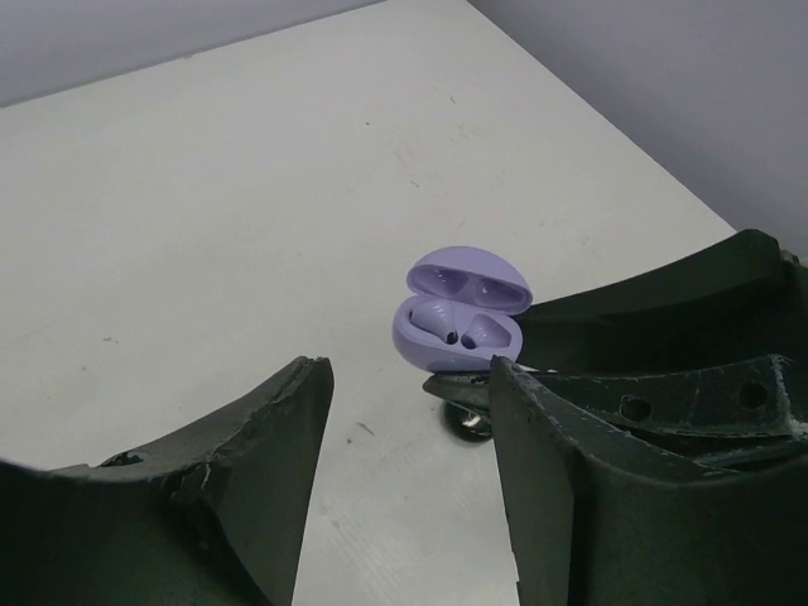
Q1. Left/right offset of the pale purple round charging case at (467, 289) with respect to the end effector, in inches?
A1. Something like 0.9 in to the right.

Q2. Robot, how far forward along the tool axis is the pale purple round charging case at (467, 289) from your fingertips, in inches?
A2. Around 1.6 in to go.

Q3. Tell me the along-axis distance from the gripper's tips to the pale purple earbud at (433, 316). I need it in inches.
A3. Something like 1.3 in.

